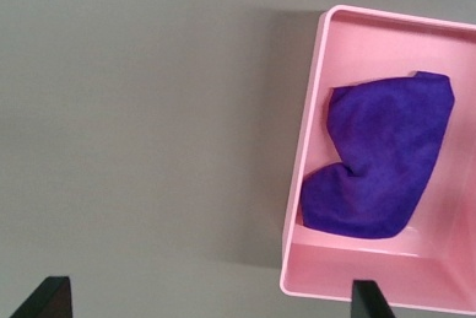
If someone accidentally deleted half the image and the cloth at (384, 152) vanished, which half went, left or right?
right
If you counted objects on each side of the photo's vertical midline, which side's count, left or right, would include the cloth at (384, 152)?
right
